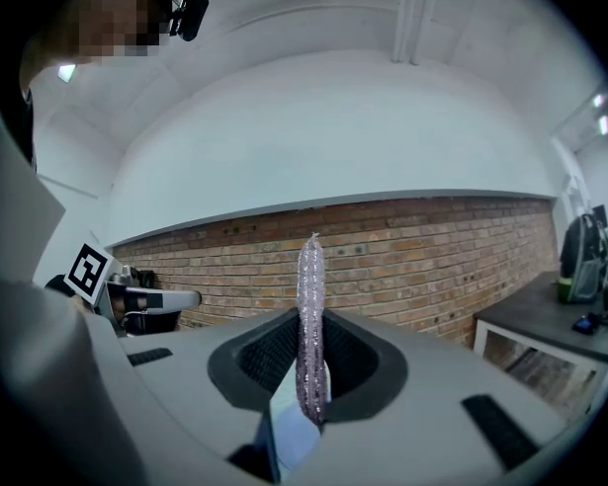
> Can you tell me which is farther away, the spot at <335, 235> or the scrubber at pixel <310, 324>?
spot at <335, 235>
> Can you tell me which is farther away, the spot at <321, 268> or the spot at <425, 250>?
spot at <425, 250>
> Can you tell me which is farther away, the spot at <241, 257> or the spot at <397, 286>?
spot at <241, 257>
